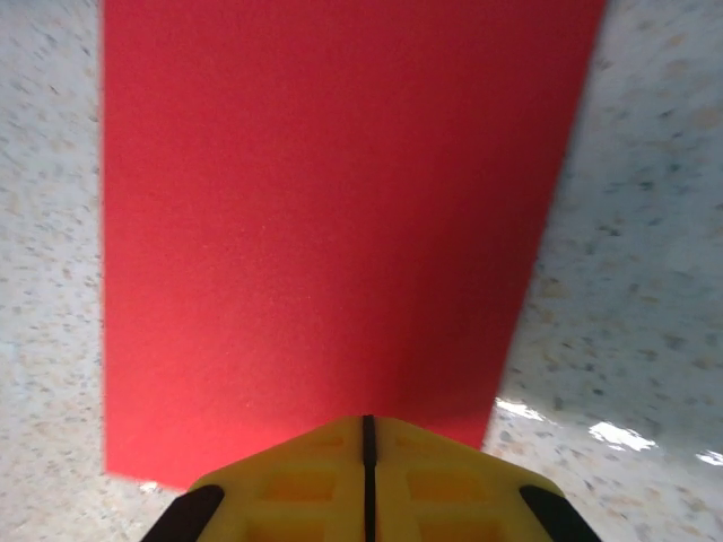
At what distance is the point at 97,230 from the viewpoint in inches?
6.22

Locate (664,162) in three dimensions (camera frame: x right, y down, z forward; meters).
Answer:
(0.056, -0.021, 0.082)

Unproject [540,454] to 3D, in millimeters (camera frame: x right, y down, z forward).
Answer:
(42, 43, 105)

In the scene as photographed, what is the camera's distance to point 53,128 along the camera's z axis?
0.156 metres

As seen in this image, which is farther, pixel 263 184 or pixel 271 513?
pixel 263 184

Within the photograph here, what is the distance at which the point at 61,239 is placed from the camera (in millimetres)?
169

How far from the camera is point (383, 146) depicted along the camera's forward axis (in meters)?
0.100

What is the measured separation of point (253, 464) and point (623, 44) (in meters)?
0.098

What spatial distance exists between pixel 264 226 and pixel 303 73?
0.132 ft

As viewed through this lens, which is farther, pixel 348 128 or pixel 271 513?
pixel 348 128

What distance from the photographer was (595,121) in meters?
0.085

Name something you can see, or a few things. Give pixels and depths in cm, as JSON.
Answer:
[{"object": "red sheet", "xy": [328, 225], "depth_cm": 11.1}]

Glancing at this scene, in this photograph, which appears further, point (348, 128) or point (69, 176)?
point (69, 176)

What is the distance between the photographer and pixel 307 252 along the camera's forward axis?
0.381 ft

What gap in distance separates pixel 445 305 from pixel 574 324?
28mm

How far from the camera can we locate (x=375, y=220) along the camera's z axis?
0.345 ft

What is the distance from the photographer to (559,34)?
83 mm

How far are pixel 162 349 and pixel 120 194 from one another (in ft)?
0.179
